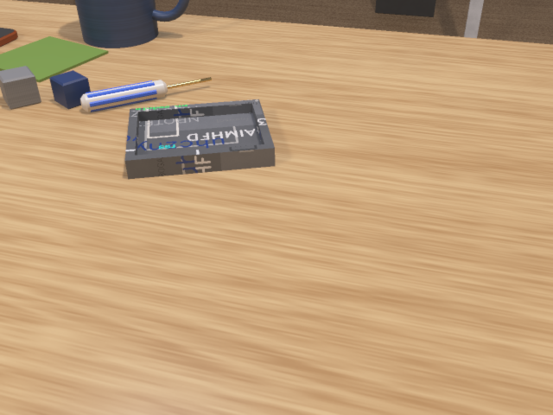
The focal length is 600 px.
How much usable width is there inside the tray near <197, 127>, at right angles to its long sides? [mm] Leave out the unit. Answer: 66
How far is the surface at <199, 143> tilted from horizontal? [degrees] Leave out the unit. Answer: 0
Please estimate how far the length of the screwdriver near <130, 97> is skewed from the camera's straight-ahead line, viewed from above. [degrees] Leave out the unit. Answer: 64
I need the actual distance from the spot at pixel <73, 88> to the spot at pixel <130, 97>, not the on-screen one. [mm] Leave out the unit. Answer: 44
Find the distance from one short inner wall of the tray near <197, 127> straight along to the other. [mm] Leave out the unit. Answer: 85
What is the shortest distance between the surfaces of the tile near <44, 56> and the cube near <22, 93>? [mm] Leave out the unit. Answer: 22
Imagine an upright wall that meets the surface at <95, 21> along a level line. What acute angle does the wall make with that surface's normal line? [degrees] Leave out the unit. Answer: 89
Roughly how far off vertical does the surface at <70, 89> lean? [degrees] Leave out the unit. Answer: 0
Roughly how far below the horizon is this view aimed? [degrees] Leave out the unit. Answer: 35
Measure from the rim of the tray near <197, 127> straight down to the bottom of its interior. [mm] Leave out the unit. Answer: 8
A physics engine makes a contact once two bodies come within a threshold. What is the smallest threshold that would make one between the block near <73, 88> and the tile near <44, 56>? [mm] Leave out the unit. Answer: 47
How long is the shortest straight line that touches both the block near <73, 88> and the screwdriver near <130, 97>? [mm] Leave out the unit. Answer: 7
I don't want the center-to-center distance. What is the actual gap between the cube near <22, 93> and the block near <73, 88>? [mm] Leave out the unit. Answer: 10
